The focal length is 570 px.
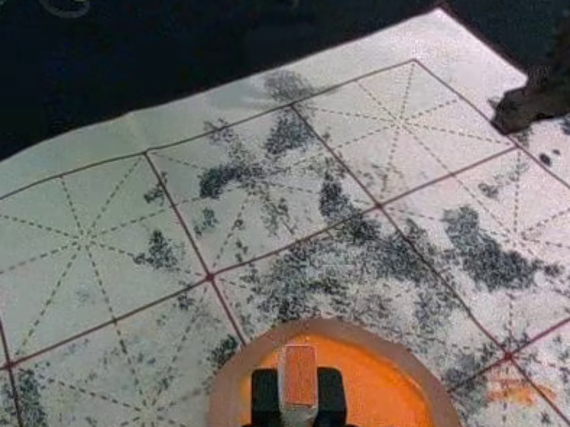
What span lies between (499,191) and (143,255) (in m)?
0.192

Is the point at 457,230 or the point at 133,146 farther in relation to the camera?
the point at 133,146

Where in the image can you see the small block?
(300, 377)

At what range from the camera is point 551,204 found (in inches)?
11.97

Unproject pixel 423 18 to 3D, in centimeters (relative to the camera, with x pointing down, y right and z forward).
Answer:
(-14.5, 10.2, 42.1)

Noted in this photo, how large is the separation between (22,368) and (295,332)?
0.122 metres

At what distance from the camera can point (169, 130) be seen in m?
0.346

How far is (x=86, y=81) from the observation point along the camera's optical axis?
0.377 m

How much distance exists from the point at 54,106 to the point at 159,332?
0.184m

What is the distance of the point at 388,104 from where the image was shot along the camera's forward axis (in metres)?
0.360

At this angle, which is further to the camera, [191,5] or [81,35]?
[191,5]

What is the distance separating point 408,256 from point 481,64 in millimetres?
172

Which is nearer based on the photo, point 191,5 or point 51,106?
point 51,106

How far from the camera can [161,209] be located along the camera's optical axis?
30.6 cm

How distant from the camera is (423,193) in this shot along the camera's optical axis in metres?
0.312

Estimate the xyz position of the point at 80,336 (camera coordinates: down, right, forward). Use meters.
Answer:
(0.056, -0.094, 0.259)

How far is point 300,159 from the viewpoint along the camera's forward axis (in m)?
0.330

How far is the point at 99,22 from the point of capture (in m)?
0.423
